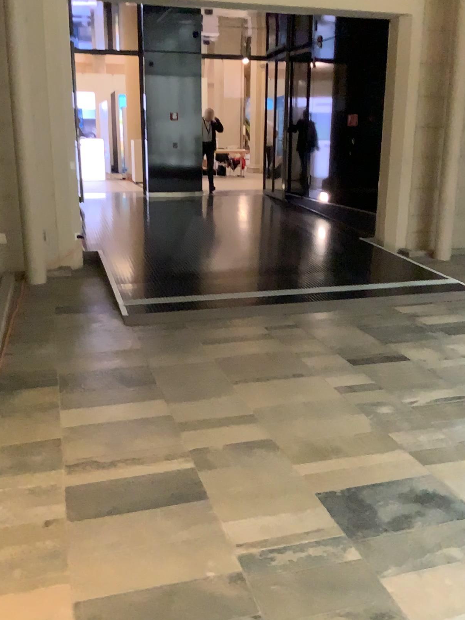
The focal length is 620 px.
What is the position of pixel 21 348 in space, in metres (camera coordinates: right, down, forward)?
(-1.50, 0.27, 4.41)

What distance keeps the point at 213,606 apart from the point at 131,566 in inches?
14.3

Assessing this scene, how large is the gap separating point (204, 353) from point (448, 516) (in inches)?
88.2

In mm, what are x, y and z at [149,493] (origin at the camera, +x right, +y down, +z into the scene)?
(-364, 807, 2735)

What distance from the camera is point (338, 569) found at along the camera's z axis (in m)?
2.26

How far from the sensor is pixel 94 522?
2.52m

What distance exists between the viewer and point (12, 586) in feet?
7.13

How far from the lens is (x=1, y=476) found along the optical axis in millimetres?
2861

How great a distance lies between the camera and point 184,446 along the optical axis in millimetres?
3143

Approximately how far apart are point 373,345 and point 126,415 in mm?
2034

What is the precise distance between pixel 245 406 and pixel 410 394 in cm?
102

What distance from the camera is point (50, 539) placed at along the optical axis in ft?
7.93

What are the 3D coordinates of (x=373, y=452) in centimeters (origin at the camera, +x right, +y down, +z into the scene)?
(70, 71, 308)

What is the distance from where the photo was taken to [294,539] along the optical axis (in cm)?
242

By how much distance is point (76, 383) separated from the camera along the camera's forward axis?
3889mm

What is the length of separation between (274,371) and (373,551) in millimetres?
1858

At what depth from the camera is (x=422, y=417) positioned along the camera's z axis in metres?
3.46
